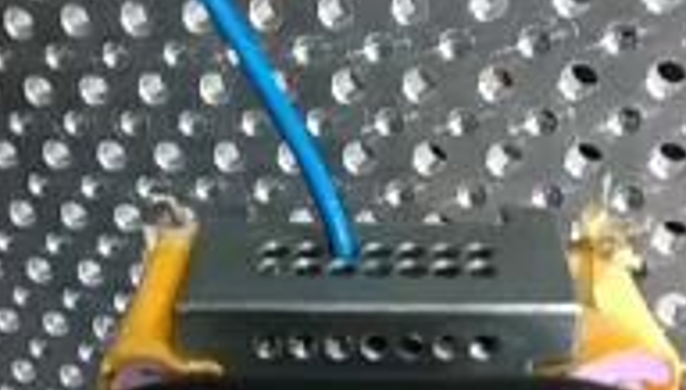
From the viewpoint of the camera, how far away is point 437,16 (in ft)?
0.841

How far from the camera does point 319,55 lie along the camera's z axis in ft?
0.898

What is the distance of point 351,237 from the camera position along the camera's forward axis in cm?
12.7

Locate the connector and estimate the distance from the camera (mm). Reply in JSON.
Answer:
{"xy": [369, 284], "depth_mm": 120}

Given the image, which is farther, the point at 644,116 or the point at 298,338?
the point at 644,116

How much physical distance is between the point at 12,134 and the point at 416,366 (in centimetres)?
23.5

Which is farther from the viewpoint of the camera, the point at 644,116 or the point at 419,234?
the point at 644,116

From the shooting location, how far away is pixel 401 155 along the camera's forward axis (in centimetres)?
27.6

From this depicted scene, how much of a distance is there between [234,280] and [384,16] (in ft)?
0.498

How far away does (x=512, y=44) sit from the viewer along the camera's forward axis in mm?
252

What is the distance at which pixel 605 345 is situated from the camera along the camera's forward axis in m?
0.119

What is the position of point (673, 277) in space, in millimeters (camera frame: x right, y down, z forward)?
(81, 20, 261)

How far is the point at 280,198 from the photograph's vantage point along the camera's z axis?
0.298 metres

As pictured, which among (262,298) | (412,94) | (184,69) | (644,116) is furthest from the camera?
(184,69)

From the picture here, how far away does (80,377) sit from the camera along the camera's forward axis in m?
0.363

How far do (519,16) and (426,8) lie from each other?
0.90 inches

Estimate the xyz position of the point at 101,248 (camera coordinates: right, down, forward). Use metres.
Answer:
(-0.075, 0.017, 0.333)

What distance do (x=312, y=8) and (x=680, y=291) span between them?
0.378 ft

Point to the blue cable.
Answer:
(216, 5)
